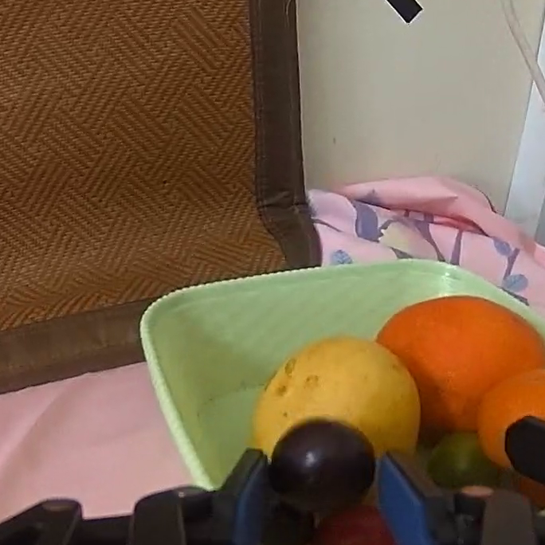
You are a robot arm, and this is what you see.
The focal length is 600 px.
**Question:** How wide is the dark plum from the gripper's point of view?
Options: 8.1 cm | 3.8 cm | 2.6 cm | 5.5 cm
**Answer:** 2.6 cm

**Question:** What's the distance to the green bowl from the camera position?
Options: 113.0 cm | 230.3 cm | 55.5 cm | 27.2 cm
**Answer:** 27.2 cm

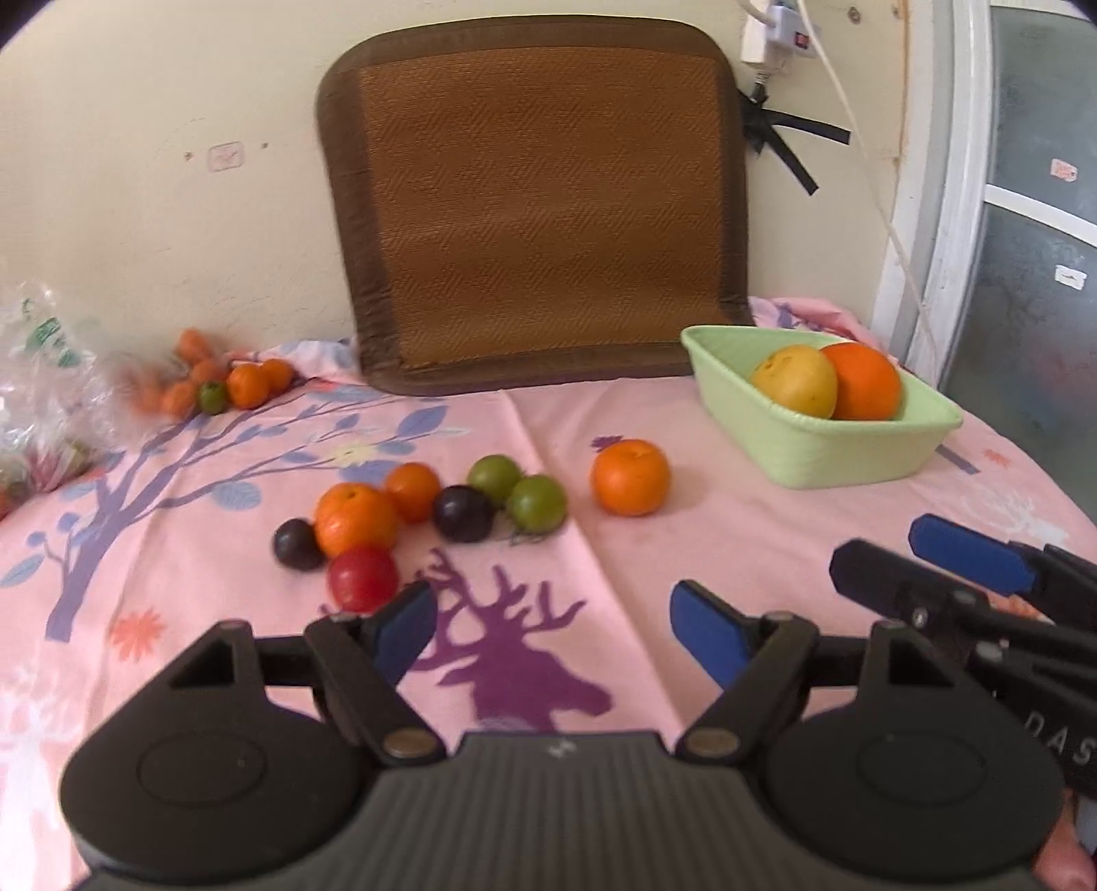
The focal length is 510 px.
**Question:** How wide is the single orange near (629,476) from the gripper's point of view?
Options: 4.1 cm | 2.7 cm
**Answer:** 4.1 cm

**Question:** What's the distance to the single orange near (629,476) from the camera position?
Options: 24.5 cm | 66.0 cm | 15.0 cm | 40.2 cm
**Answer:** 24.5 cm

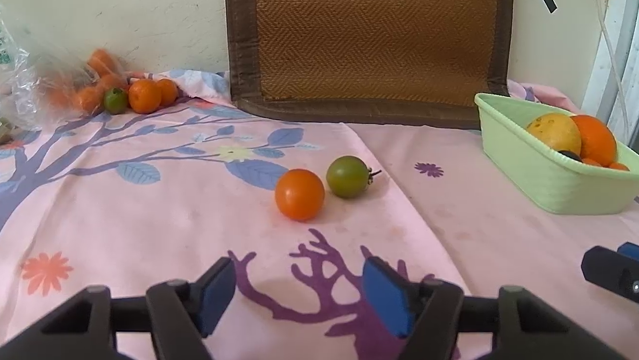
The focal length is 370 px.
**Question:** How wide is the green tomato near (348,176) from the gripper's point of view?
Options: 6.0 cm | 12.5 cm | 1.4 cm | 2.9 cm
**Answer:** 2.9 cm

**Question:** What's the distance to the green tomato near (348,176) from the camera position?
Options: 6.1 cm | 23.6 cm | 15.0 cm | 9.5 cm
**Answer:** 23.6 cm

